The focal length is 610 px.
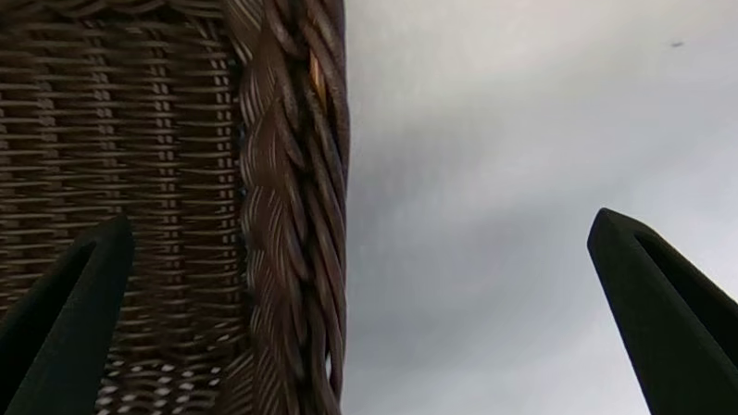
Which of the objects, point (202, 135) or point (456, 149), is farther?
point (456, 149)

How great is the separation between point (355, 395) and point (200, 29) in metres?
0.178

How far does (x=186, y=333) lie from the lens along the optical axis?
246mm

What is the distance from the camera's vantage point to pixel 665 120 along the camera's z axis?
0.321 meters

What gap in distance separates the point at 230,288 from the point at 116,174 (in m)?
0.067

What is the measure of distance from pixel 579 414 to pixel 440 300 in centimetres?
10.5

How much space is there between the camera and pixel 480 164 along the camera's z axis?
0.961 feet

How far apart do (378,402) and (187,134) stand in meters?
0.155

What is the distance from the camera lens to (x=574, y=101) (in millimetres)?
305

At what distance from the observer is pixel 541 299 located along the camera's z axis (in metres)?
0.310

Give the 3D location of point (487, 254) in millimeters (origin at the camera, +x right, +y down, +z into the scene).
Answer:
(55, 23, 299)

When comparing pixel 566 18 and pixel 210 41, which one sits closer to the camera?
pixel 210 41

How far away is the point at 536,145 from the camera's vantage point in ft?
0.987

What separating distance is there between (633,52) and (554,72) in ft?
0.142

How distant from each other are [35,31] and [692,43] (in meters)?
0.302

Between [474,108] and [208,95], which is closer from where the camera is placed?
[208,95]

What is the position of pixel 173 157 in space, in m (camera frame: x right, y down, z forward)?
(-0.079, -0.021, 0.237)

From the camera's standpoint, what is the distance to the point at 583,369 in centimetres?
32.2

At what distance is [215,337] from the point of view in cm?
24.9

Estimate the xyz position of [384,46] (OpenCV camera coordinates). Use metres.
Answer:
(0.006, -0.070, 0.273)

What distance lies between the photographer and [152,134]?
0.234m
